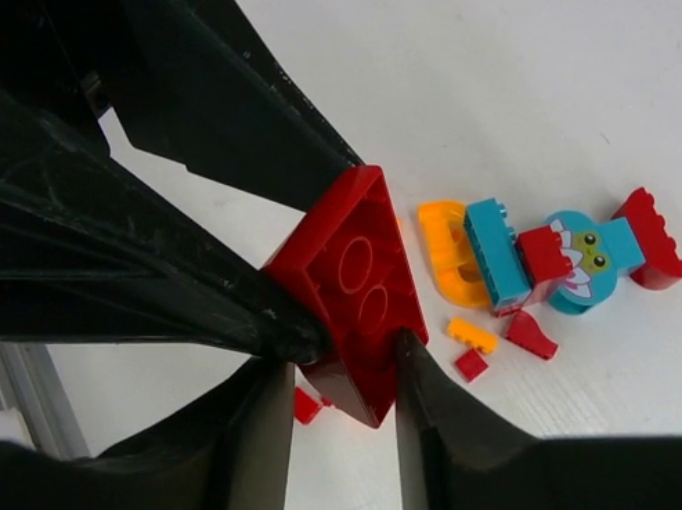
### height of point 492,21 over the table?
0.000 metres.

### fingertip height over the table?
0.217 metres.

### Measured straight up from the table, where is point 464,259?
0.016 metres.

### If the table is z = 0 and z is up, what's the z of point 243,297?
0.266 metres.

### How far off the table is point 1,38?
0.280 metres.

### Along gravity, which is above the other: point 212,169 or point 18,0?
Point 18,0.

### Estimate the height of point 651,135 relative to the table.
0.000 metres.

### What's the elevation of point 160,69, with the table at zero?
0.265 metres.

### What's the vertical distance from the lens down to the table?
0.364 metres.

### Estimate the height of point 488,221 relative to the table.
0.047 metres.

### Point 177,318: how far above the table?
0.252 metres.

